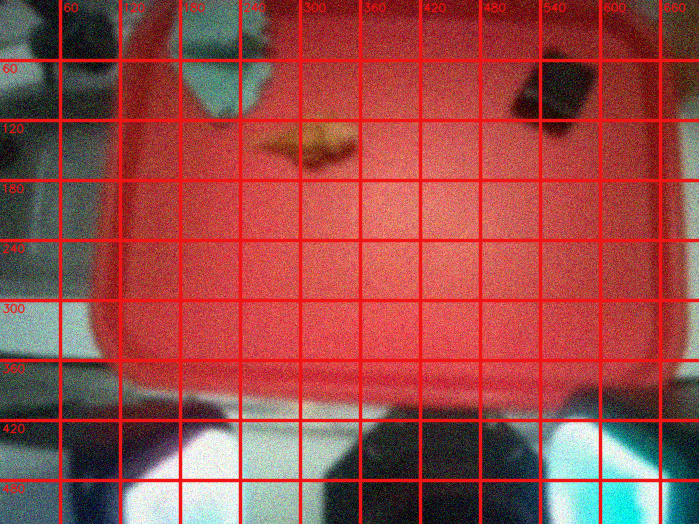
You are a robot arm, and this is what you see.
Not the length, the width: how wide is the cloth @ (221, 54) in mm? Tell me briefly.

73mm, roughly.

